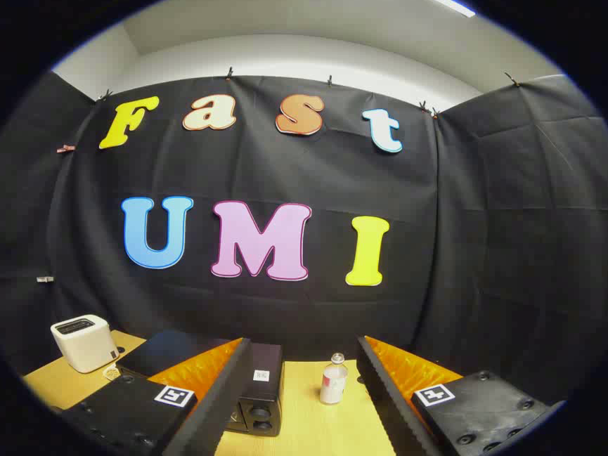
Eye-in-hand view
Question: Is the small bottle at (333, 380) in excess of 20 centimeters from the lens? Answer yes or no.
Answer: Yes.

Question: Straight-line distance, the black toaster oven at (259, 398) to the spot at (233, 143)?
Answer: Approximately 86.8 centimeters.

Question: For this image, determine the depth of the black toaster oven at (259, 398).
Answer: Approximately 25.1 centimeters.

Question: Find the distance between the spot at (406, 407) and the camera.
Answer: Approximately 5.4 centimeters.

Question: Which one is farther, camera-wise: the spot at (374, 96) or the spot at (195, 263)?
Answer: The spot at (374, 96).

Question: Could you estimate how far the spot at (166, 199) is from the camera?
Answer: Approximately 73.1 centimeters.

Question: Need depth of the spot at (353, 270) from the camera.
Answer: Approximately 79.9 centimeters.

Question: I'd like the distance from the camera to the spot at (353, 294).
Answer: Approximately 79.2 centimeters.

